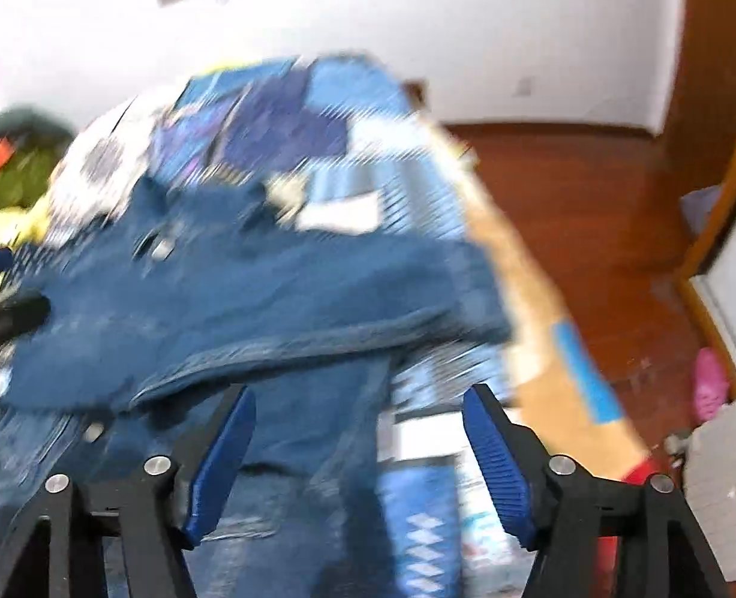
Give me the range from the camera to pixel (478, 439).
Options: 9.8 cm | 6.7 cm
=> 9.8 cm
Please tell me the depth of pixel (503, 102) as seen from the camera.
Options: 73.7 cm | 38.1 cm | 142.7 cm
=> 142.7 cm
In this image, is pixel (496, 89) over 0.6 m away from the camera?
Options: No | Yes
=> Yes
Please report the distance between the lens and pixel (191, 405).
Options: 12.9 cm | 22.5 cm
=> 22.5 cm
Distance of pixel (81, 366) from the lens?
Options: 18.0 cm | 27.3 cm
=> 27.3 cm
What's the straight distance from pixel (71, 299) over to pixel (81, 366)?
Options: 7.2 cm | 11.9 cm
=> 11.9 cm
